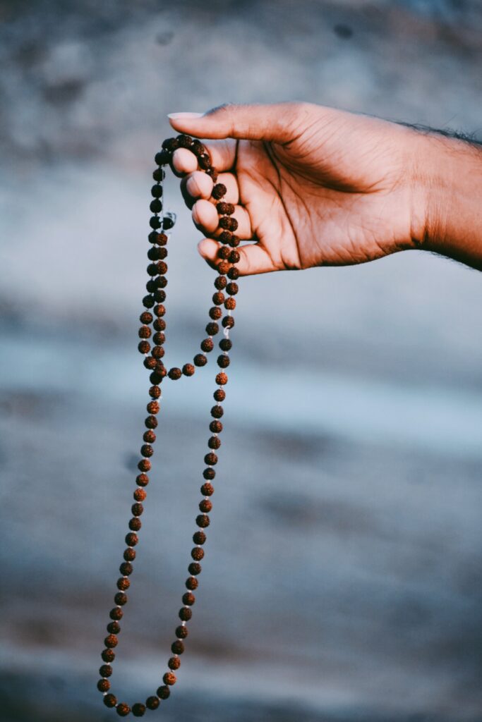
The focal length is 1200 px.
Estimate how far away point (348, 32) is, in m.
0.765
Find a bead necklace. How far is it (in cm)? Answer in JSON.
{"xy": [153, 407], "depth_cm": 60.4}
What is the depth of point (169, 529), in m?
0.798
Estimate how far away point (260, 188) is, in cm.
64.8
